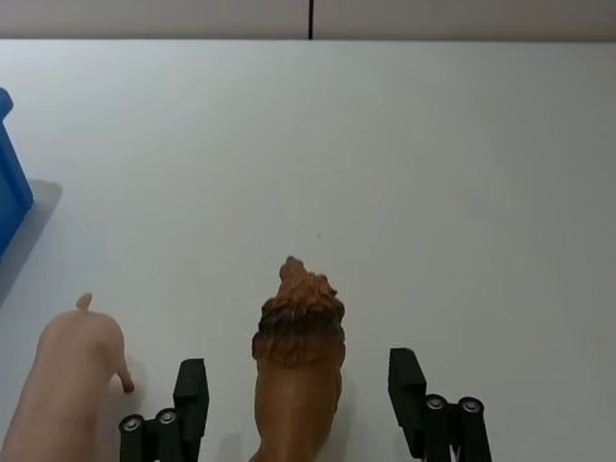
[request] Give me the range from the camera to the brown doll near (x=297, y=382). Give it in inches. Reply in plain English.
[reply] The brown doll near (x=297, y=382) is at a depth of 6.2 in.
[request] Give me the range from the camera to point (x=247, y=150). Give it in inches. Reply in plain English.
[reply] Point (x=247, y=150) is at a depth of 14.3 in.
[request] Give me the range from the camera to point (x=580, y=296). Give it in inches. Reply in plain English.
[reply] Point (x=580, y=296) is at a depth of 10.7 in.
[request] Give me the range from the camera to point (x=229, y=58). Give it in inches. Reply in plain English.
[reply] Point (x=229, y=58) is at a depth of 18.4 in.
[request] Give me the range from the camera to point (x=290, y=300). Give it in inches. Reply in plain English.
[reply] Point (x=290, y=300) is at a depth of 6.6 in.
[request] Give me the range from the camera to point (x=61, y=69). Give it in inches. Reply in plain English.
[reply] Point (x=61, y=69) is at a depth of 17.6 in.
